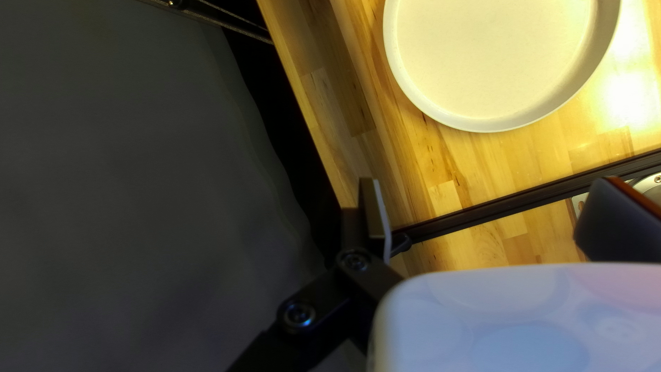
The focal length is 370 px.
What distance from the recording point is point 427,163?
481 mm

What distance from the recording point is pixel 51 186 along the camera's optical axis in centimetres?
31.4

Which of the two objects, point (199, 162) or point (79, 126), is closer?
point (79, 126)

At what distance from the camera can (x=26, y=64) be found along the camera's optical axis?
32.7 centimetres

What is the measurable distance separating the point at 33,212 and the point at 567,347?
36.4 cm

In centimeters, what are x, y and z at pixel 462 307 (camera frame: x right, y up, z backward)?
(2.6, -2.2, -7.1)

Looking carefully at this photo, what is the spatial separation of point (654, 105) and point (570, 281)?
0.495m

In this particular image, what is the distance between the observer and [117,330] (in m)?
0.324

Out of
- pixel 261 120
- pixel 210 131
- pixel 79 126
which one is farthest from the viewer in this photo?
pixel 261 120

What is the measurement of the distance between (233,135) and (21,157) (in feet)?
0.913

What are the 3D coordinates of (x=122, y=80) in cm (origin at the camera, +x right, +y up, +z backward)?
(-23.1, 12.8, -41.2)

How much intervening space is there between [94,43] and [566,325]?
47.8 cm

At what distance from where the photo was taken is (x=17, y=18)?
13.06 inches

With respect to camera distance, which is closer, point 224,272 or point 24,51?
point 24,51

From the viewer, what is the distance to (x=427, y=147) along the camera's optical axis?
47.5 centimetres

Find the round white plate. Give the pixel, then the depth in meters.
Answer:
(489, 62), 0.432 meters

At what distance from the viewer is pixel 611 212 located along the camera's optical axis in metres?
0.132

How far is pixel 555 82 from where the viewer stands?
42.7 centimetres
